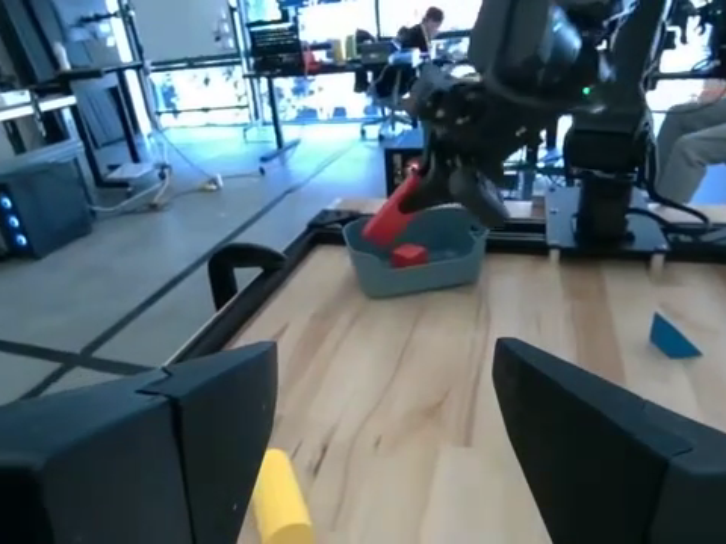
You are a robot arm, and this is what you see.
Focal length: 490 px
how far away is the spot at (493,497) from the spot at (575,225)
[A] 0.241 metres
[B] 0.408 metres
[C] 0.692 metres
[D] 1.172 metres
B

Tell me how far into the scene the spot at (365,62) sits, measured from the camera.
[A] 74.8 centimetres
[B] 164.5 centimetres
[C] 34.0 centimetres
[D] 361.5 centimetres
D

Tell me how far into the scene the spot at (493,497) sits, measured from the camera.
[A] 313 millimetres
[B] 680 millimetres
A

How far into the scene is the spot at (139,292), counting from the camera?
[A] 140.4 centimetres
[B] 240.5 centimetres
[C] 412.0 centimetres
B

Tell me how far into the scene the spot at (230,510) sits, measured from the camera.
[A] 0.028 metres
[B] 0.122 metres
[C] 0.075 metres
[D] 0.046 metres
C

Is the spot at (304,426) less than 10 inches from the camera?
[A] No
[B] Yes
A

